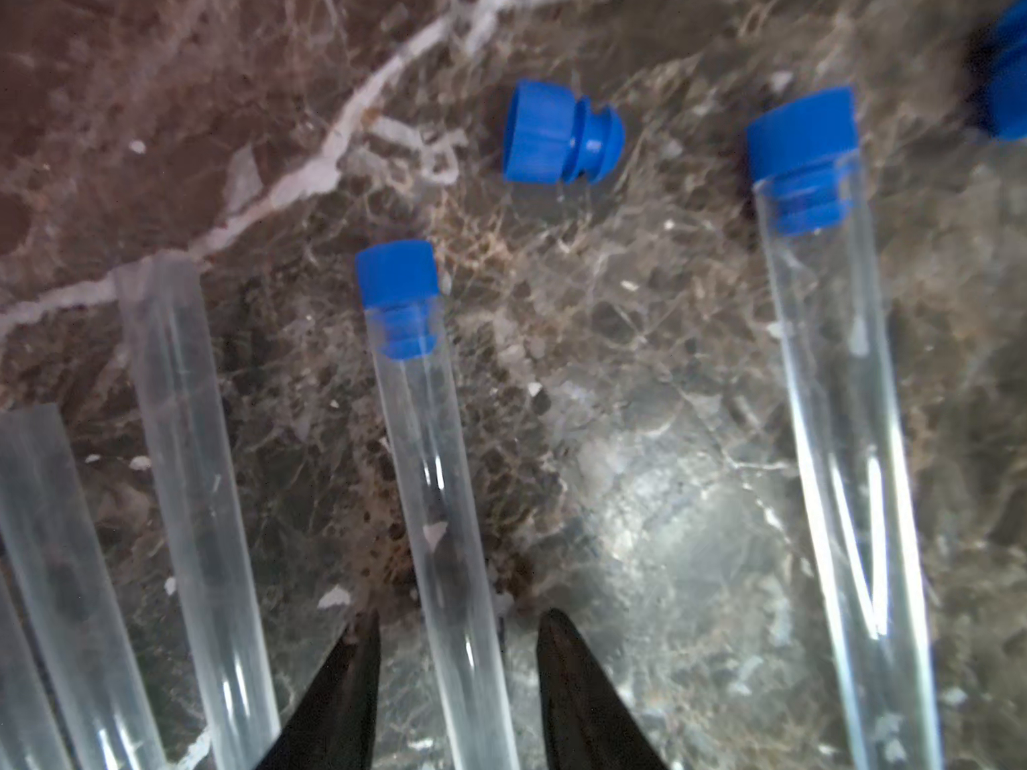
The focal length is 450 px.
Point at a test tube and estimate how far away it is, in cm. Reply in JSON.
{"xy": [440, 515], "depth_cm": 10.2}
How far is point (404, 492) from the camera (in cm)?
10.2
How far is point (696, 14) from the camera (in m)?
0.087
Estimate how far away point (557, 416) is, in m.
0.098
